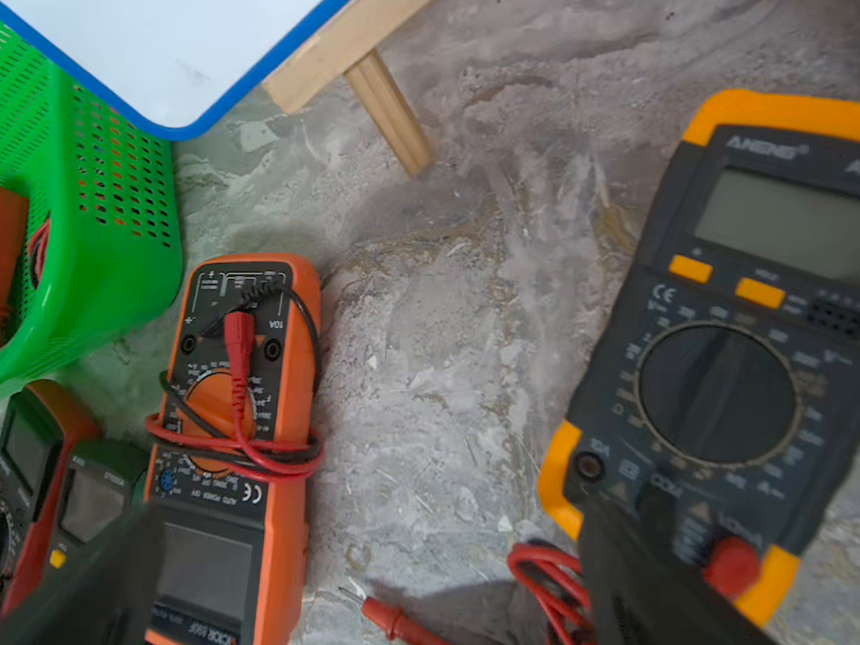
[request] For an observer way out past the red-framed multimeter @ x=228, y=603 and the yellow-trimmed grey multimeter @ x=824, y=213, facing the camera, which would be the background object, the yellow-trimmed grey multimeter @ x=824, y=213 or the red-framed multimeter @ x=228, y=603?
[reply] The yellow-trimmed grey multimeter.
[request] Suppose the red-framed multimeter @ x=228, y=603 and the yellow-trimmed grey multimeter @ x=824, y=213 traded spots. Would the red-framed multimeter @ x=228, y=603 then be farther from the camera than the yellow-trimmed grey multimeter @ x=824, y=213?
[reply] No.
[request] Looking at a transparency of this image from its reverse side, is the yellow-trimmed grey multimeter @ x=824, y=213 to the right or left?
[reply] Left.
[request] If the gripper were directly over the yellow-trimmed grey multimeter @ x=824, y=213 but should be over the red-framed multimeter @ x=228, y=603, which way should it shift to correct the error, right or left?
[reply] Left.
[request] If a left-to-right scan line sweeps across the photo, does it pass the gripper before or after the red-framed multimeter @ x=228, y=603?
[reply] After.
